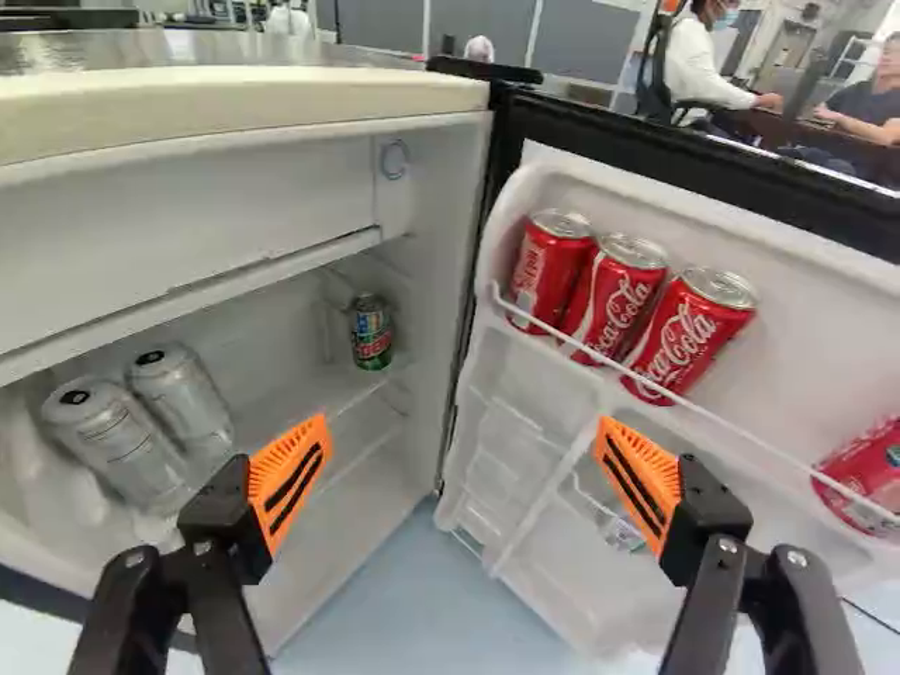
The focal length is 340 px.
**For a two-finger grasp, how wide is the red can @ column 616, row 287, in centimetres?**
5.7 cm.

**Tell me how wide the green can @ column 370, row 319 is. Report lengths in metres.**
0.058 m.

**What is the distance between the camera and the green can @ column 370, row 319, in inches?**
19.3 in.

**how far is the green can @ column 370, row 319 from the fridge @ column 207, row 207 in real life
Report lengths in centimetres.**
25.6 cm.

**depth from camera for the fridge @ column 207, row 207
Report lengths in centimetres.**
24.7 cm.

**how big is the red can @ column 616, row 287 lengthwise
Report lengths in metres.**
0.090 m.

